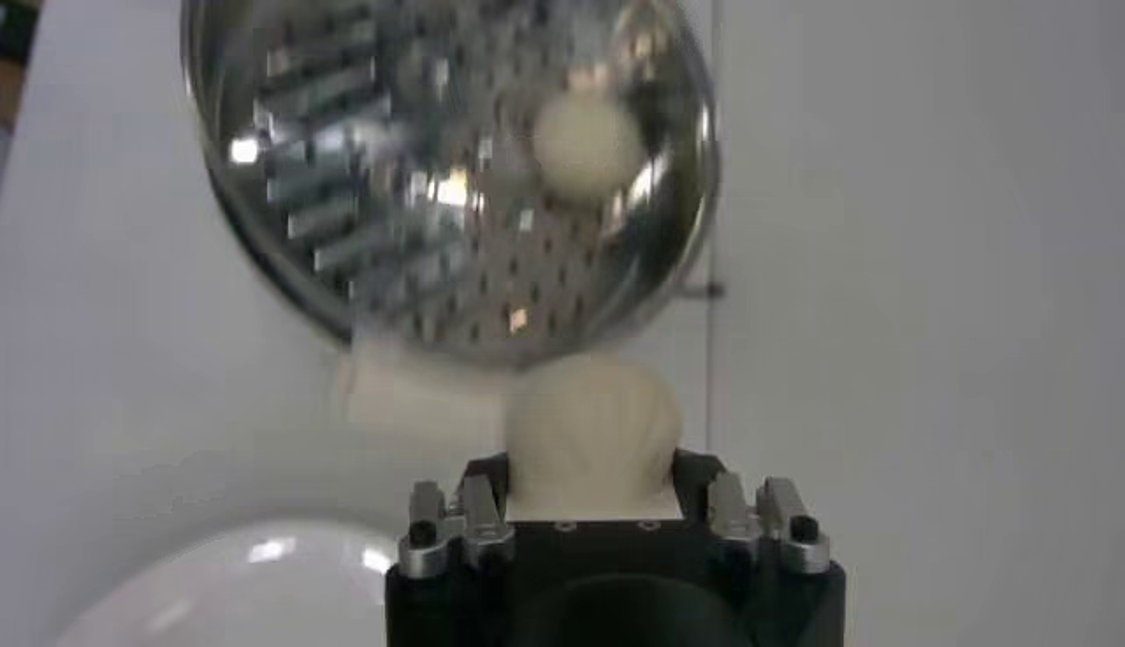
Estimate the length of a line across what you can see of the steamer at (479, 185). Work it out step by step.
Real size ≈ 28.7 cm
Edges: (211, 185), (718, 185)
Size in the image = 718 − 211 = 507 px
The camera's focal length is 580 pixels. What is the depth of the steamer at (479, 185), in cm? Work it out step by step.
Depth = focal length × real size ÷ size in the image = 580 × 28.7 ÷ 507 = 32.8 cm
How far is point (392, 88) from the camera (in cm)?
36.1
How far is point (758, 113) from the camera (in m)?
0.658
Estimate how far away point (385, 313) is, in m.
0.342
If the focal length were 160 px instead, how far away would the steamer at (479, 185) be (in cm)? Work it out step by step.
Depth = focal length × real size ÷ size in the image = 160 × 28.7 ÷ 507 = 9.1 cm
